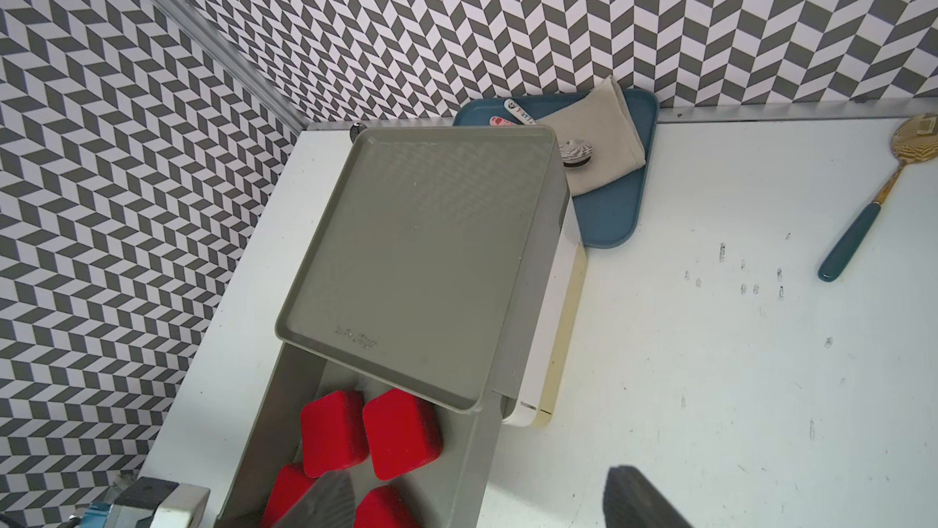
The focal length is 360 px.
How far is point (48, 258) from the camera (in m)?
0.533
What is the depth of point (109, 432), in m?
0.621
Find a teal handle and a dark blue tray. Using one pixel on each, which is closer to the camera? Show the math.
Teal handle: at (866, 216), depth ≈ 34.7 cm
Dark blue tray: at (611, 203), depth ≈ 45.1 cm
Depths: 34.7 < 45.1
Closer to the camera: teal handle
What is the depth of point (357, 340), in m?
0.271
